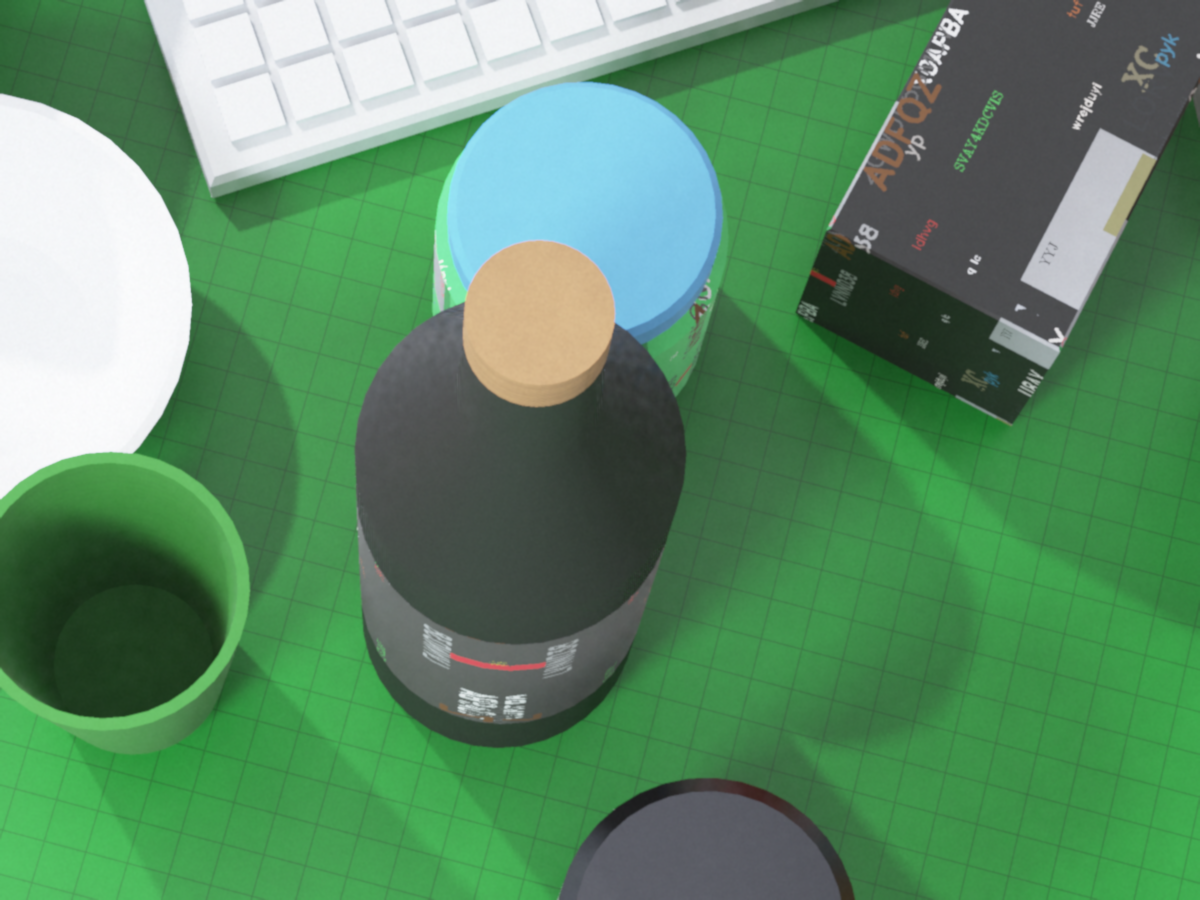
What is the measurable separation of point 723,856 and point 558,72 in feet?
0.847

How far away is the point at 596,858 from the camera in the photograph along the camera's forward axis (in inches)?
35.38

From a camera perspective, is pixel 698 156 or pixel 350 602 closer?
pixel 698 156

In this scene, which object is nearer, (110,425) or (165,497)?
(165,497)

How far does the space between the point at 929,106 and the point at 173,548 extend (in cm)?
23.3

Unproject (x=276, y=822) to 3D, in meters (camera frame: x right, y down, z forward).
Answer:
(-0.088, 0.102, 1.007)

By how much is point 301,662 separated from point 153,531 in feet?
0.229

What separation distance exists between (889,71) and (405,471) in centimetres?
30.3

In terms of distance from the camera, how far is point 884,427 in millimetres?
1043

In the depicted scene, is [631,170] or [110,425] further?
[110,425]

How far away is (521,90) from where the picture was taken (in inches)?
41.34

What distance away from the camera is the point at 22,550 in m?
0.948

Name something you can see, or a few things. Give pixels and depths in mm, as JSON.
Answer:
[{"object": "bottle", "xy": [513, 501], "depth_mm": 801}]

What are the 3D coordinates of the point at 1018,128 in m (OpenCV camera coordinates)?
(0.111, -0.086, 0.982)

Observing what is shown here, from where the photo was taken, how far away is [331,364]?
103.9 cm

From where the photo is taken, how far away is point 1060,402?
3.437ft

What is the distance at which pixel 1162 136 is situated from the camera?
3.227ft

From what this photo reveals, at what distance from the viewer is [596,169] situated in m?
0.949
